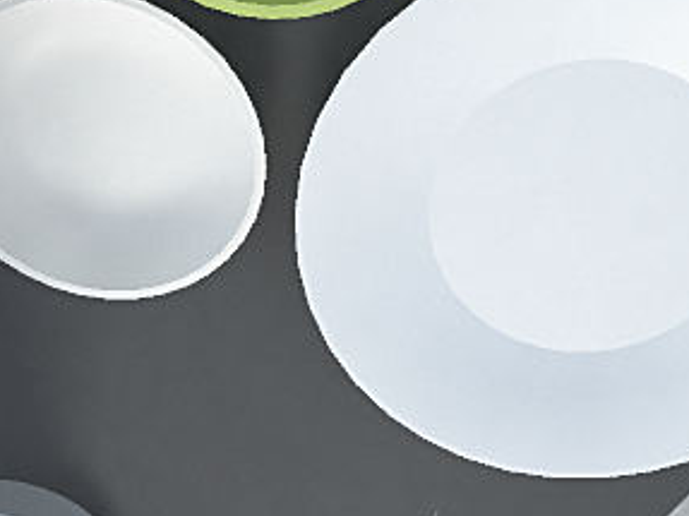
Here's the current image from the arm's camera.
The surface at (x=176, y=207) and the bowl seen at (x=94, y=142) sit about 1.3 inches from each other.
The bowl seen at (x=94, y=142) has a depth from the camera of 12.2 inches.
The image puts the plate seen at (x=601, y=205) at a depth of 11.9 inches.
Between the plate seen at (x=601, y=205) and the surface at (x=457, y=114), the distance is 2.3 inches.
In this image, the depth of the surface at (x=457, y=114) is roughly 11.5 inches.
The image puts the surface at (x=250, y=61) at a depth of 11.6 inches.
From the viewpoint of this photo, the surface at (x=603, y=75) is 11.1 inches away.
